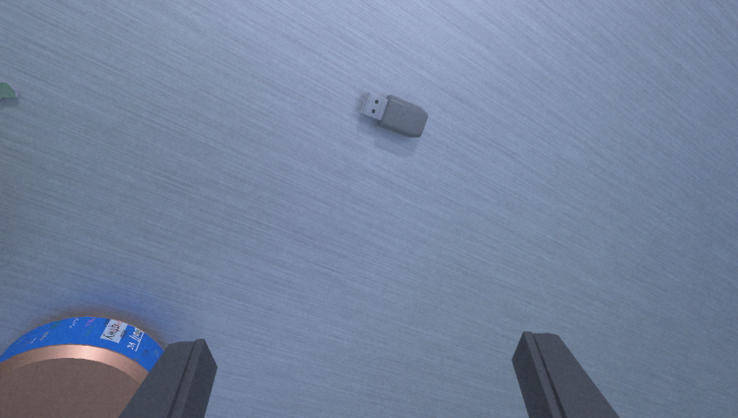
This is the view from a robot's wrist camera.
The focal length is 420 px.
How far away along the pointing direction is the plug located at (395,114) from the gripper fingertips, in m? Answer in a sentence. To be level with the plug located at (395,114), the gripper must still advance 0.150 meters.
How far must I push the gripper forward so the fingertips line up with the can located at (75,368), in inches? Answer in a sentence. Counting only the direction the gripper points, the can located at (75,368) is ahead of the jaw tips by 1.7 inches.
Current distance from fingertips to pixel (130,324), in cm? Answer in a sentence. The distance from the fingertips to pixel (130,324) is 17.8 centimeters.
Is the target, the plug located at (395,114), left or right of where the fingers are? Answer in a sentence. Horizontally, the plug located at (395,114) is offset from the gripper to the right.
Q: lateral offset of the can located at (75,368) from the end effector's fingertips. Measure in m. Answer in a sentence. Lining my fingers up with the can located at (75,368) takes a sideways move of 0.131 meters left.
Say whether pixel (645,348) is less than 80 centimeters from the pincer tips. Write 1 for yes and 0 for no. 1
